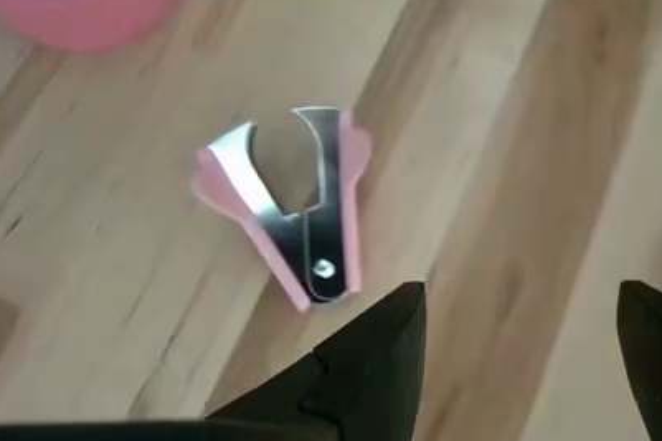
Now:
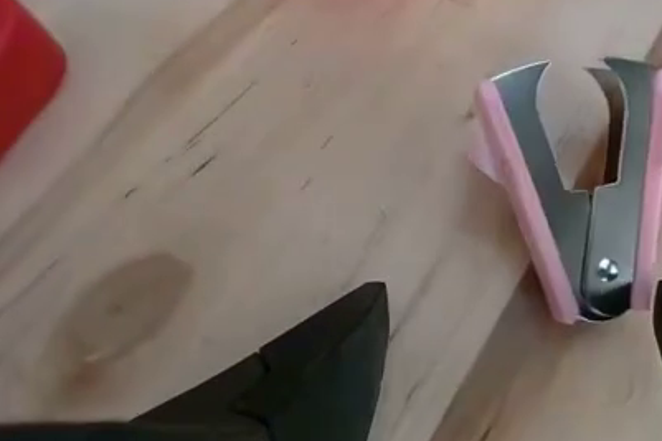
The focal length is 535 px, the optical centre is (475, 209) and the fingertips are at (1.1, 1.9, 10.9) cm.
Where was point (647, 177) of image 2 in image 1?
[341, 196]
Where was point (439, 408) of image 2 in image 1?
[212, 381]
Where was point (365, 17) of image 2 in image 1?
[129, 75]
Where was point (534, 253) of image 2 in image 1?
[268, 262]
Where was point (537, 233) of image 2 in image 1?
[264, 250]
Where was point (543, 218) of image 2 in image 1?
[268, 238]
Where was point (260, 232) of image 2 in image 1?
[67, 271]
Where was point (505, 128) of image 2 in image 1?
[224, 178]
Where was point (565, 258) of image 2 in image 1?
[291, 263]
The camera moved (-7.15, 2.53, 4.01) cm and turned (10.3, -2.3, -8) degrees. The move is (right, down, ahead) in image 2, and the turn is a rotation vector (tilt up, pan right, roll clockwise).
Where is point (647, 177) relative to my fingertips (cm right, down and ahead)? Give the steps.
Same point in image 1: (341, 196)
Lens distortion: small
With the camera's turn undone = (341, 196) rotated by (-10.3, 2.3, 8) degrees = (359, 275)
Shift in x = 359 − 647 = -288 px
Pixels from centre = 359 − 475 = -116 px
Depth = (focal length × move right − pixels from centre × move ahead) / shift = (535 × (-7.15) − (-116) × 4.01) / (-288) = (-3825.25 − (-465.16)) / (-288) = -3360.09 / (-288) = 11.7 cm
Right of the camera = (x − centre x) × depth / focal length = (647 − 475) × 11.7 / 535 = 3.8 cm
Down from the camera = (y − centre y) × depth / focal length = (177 − 209) × 11.7 / 535 = -0.7 cm
Offset = (right, down, depth) − fingertips = (3.8, -0.7, 11.7) − (1.1, 1.9, 10.9) = (2.7, -2.6, 0.8) cm
Between the fingers? no
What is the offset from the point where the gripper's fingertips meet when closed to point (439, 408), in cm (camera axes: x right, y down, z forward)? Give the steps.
Same point in image 1: (212, 381)
Lens distortion: small
With the camera's turn undone = (212, 381) rotated by (-10.3, 2.3, 8) degrees = (191, 449)
Shift in x = 191 − 439 = -248 px
Pixels from centre = 191 − 475 = -284 px
Depth = (focal length × move right − pixels from centre × move ahead) / shift = (535 × (-7.15) − (-284) × 4.01) / (-248) = (-3825.25 − (-1138.84)) / (-248) = -2686.41 / (-248) = 10.8 cm
Right of the camera = (x − centre x) × depth / focal length = (439 − 475) × 10.8 / 535 = -0.7 cm
Down from the camera = (y − centre y) × depth / focal length = (408 − 209) × 10.8 / 535 = 4.0 cm
Offset = (right, down, depth) − fingertips = (-0.7, 4.0, 10.8) − (1.1, 1.9, 10.9) = (-1.8, 2.1, -0.1) cm
Between the fingers? no
